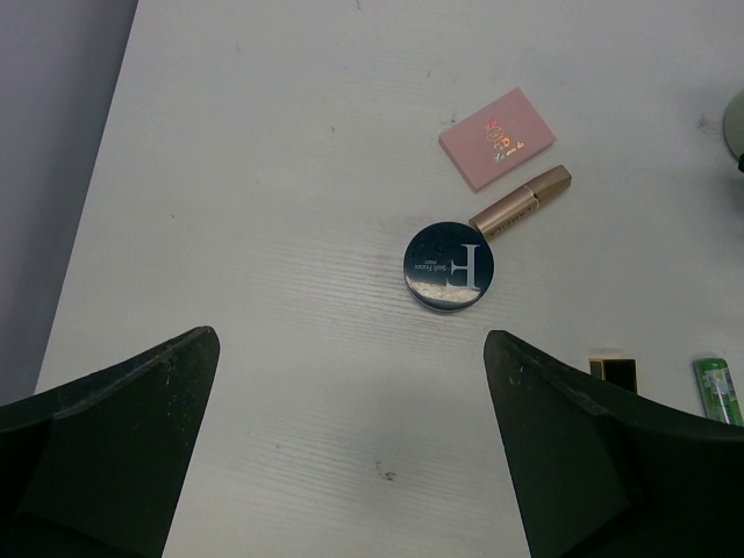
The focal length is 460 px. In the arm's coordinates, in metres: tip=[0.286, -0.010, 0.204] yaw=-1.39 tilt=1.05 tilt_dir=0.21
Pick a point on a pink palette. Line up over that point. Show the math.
Pink palette: at (498, 137)
Spot straight below the gripper: (373, 353)
Gap right in the image ~ 0.097 m
Gap up in the image ~ 0.162 m
Image right, in the arm's axes = (cos(yaw), sin(yaw)) = (cos(-1.39), sin(-1.39)) = (0.180, -0.984)
Image up, in the arm's axes = (-sin(yaw), cos(yaw)) = (0.984, 0.180)
Move = gap right * image right + gap up * image up = 0.097 * (0.180, -0.984) + 0.162 * (0.984, 0.180) = (0.177, -0.066) m
Goal = tip + move = (0.286, -0.010) + (0.177, -0.066) = (0.463, -0.076) m
Distance to move = sqrt(0.177**2 + (-0.066)**2) = 0.189 m
Lined up to begin with (within 0.02 m)? 0.189 >= 0.02, so no
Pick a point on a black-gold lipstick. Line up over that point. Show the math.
Black-gold lipstick: at (614, 370)
Spot straight below the gripper: (373, 353)
Gap right in the image ~ 0.164 m
Gap up in the image ~ -0.013 m
Image right, in the arm's axes = (cos(yaw), sin(yaw)) = (cos(-1.39), sin(-1.39)) = (0.180, -0.984)
Image up, in the arm's axes = (-sin(yaw), cos(yaw)) = (0.984, 0.180)
Move = gap right * image right + gap up * image up = 0.164 * (0.180, -0.984) + (-0.013) * (0.984, 0.180) = (0.017, -0.164) m
Goal = tip + move = (0.286, -0.010) + (0.017, -0.164) = (0.303, -0.174) m
Distance to move = sqrt(0.017**2 + (-0.164)**2) = 0.165 m
Lined up to begin with (within 0.02 m)? 0.165 >= 0.02, so no
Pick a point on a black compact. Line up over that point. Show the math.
Black compact: at (449, 266)
Spot straight below the gripper: (373, 353)
Gap right in the image ~ 0.055 m
Gap up in the image ~ 0.059 m
Image right, in the arm's axes = (cos(yaw), sin(yaw)) = (cos(-1.39), sin(-1.39)) = (0.180, -0.984)
Image up, in the arm's axes = (-sin(yaw), cos(yaw)) = (0.984, 0.180)
Move = gap right * image right + gap up * image up = 0.055 * (0.180, -0.984) + 0.059 * (0.984, 0.180) = (0.068, -0.044) m
Goal = tip + move = (0.286, -0.010) + (0.068, -0.044) = (0.354, -0.054) m
Distance to move = sqrt(0.068**2 + (-0.044)**2) = 0.081 m
Lined up to begin with (within 0.02 m)? 0.081 >= 0.02, so no
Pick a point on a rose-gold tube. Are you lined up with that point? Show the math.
Rose-gold tube: at (520, 200)
Spot straight below the gripper: (373, 353)
Gap right in the image ~ 0.108 m
Gap up in the image ~ 0.108 m
Image right, in the arm's axes = (cos(yaw), sin(yaw)) = (cos(-1.39), sin(-1.39)) = (0.180, -0.984)
Image up, in the arm's axes = (-sin(yaw), cos(yaw)) = (0.984, 0.180)
Move = gap right * image right + gap up * image up = 0.108 * (0.180, -0.984) + 0.108 * (0.984, 0.180) = (0.126, -0.087) m
Goal = tip + move = (0.286, -0.010) + (0.126, -0.087) = (0.412, -0.097) m
Distance to move = sqrt(0.126**2 + (-0.087)**2) = 0.153 m
Lined up (within 0.02 m)? 0.153 >= 0.02, so no
